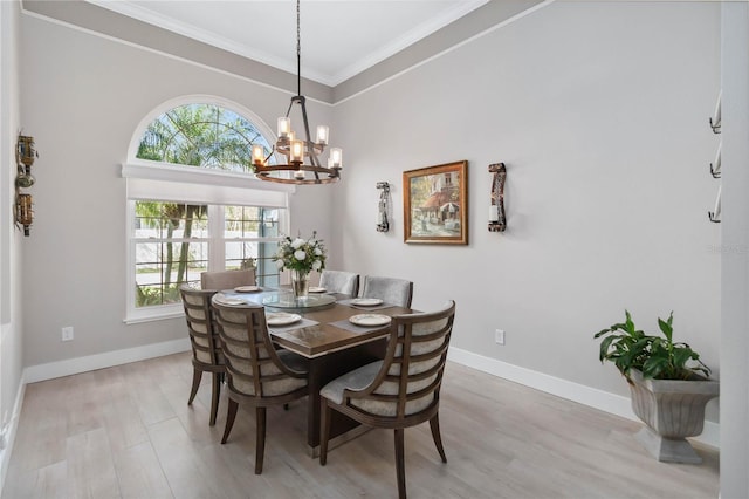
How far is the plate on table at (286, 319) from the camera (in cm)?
230.5
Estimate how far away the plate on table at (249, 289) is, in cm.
337.2
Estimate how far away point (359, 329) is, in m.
2.213
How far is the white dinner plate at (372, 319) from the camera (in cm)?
231.5
